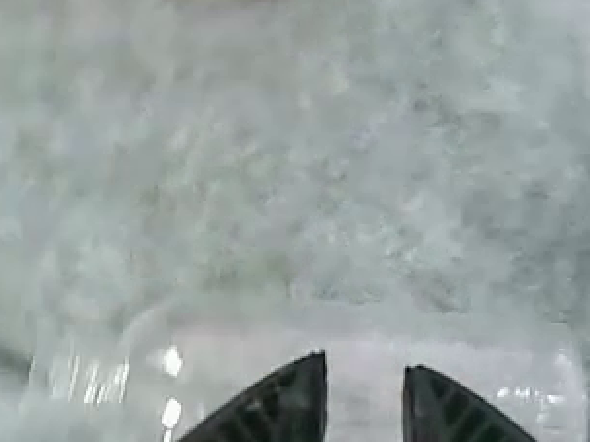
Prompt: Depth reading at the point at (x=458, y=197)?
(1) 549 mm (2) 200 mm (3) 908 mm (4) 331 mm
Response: (2) 200 mm

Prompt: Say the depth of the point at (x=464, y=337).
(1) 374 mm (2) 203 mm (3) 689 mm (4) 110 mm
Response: (2) 203 mm

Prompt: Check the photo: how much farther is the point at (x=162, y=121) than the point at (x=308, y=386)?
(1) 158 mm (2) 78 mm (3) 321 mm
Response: (2) 78 mm

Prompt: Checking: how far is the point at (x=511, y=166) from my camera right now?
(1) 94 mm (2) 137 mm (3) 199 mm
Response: (3) 199 mm

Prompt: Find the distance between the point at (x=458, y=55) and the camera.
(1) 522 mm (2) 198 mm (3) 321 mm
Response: (2) 198 mm

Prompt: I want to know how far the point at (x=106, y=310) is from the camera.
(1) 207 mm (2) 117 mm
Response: (1) 207 mm

